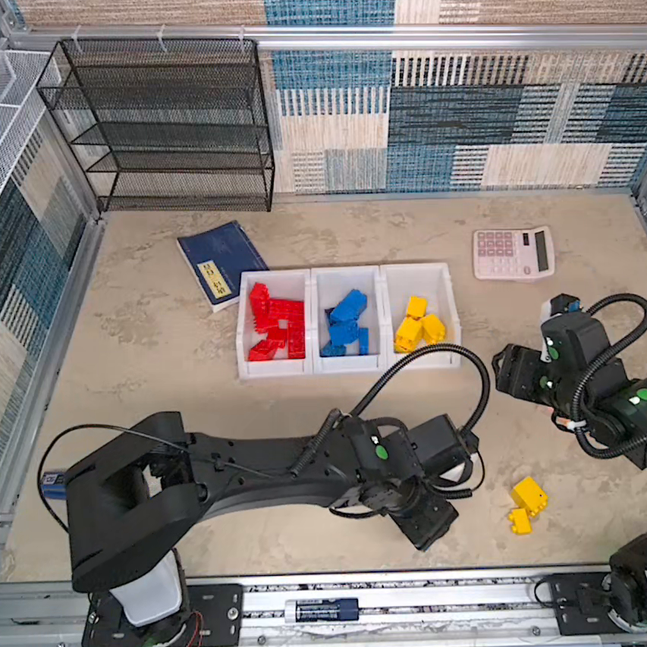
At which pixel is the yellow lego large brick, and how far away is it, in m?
(533, 499), 0.815 m
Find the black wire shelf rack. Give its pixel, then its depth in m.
(155, 124), 1.114 m
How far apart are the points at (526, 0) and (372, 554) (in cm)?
88.0
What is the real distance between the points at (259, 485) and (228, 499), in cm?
2.8
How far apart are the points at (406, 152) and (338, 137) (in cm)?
14.3
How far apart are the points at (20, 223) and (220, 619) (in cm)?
71.3
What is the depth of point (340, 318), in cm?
99.5
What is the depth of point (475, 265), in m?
1.105
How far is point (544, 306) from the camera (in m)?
0.790
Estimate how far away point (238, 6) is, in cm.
93.2
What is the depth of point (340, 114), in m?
1.117
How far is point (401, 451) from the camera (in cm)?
63.5
